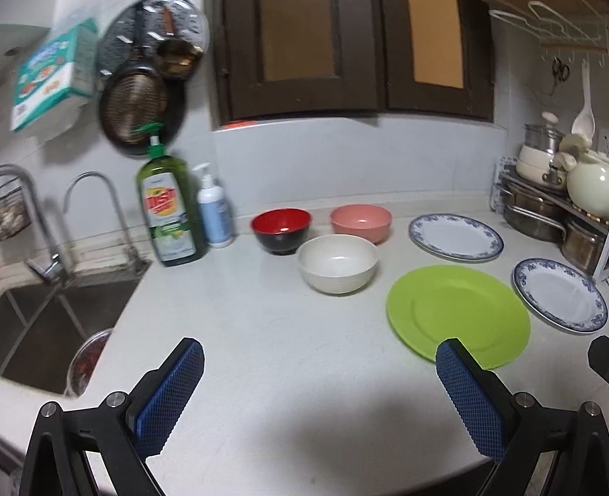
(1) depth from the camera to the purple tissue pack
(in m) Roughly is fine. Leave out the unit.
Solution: not found
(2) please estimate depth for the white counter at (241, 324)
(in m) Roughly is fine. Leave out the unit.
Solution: 0.37
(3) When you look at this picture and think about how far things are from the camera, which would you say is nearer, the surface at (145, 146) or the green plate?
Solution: green plate
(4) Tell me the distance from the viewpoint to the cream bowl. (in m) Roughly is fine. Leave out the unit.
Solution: 0.46
